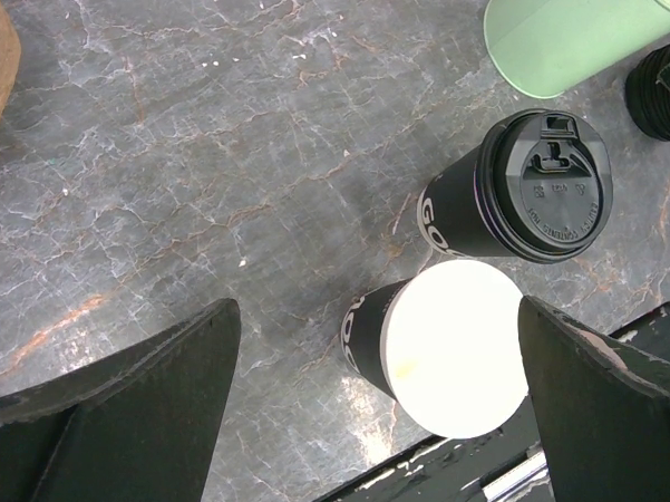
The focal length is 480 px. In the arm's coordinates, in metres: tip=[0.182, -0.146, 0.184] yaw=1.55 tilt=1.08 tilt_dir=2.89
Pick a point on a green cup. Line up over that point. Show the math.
Green cup: at (564, 25)
Spot straight below the gripper: (272, 316)
Offset right in the picture ~ 0.187 m
Offset up in the picture ~ 0.205 m
Picture right, in the arm's axes = (cos(yaw), sin(yaw)) = (cos(1.55), sin(1.55)) = (0.021, 1.000)
Picture up, in the arm's axes = (-sin(yaw), cos(yaw)) = (-1.000, 0.021)
Move = offset right * picture right + offset up * picture up = 0.187 * (0.021, 1.000) + 0.205 * (-1.000, 0.021) = (-0.201, 0.191) m
Target = tip + move = (0.182, -0.146) + (-0.201, 0.191) = (-0.019, 0.045) m
Distance to move = sqrt((-0.201)**2 + 0.191**2) = 0.277 m
Already lined up (within 0.02 m)? 0.277 >= 0.02, so no
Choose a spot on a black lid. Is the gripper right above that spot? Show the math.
Black lid: at (551, 163)
Spot straight below the gripper: (272, 316)
Offset right in the picture ~ 0.130 m
Offset up in the picture ~ 0.083 m
Picture right, in the arm's axes = (cos(yaw), sin(yaw)) = (cos(1.55), sin(1.55)) = (0.021, 1.000)
Picture up, in the arm's axes = (-sin(yaw), cos(yaw)) = (-1.000, 0.021)
Move = offset right * picture right + offset up * picture up = 0.130 * (0.021, 1.000) + 0.083 * (-1.000, 0.021) = (-0.080, 0.132) m
Target = tip + move = (0.182, -0.146) + (-0.080, 0.132) = (0.102, -0.014) m
Distance to move = sqrt((-0.080)**2 + 0.132**2) = 0.154 m
Lined up (within 0.02 m)? 0.154 >= 0.02, so no
